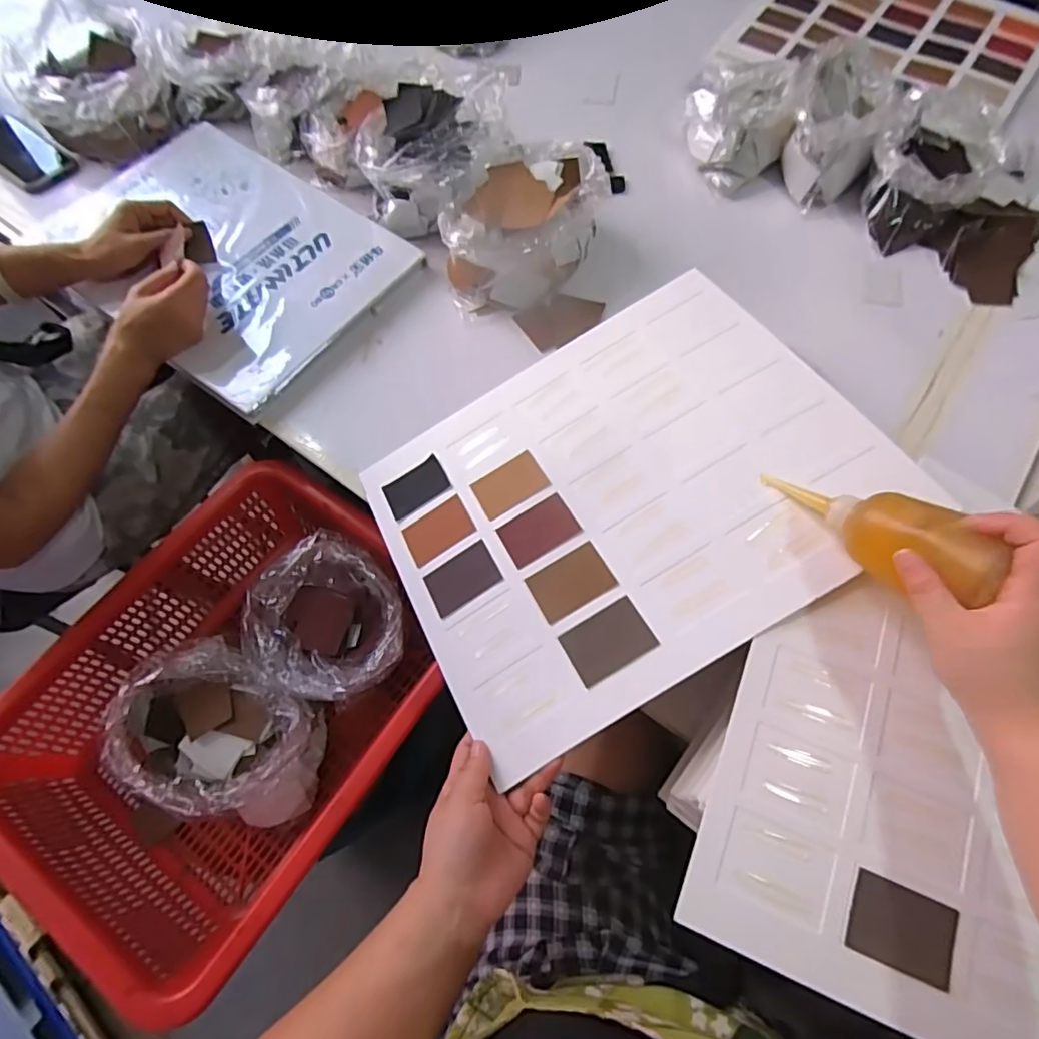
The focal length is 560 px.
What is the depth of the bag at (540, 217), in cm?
69.8
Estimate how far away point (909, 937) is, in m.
0.355
